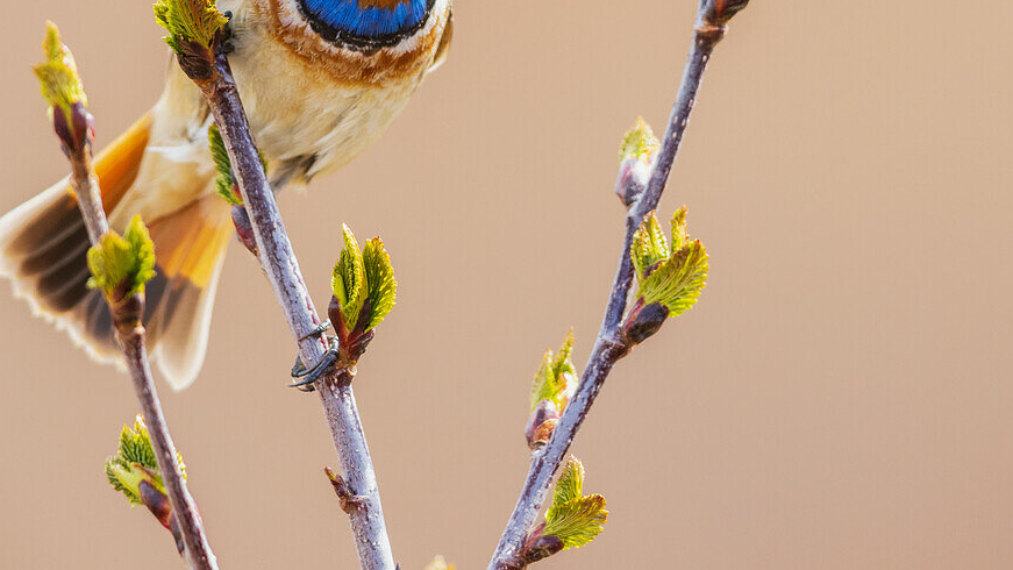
- Which one's further back, the bluethroat bird or the green leaf at pixel x=349, y=279?
- the bluethroat bird
- how long is the thing, the green leaf at pixel x=349, y=279
Use mm. Roughly is fine.
- 14 millimeters
- So how far away from us is the green leaf cluster at pixel x=363, y=284 in this picture (mm)? Roughly is fine.
- 242 millimeters
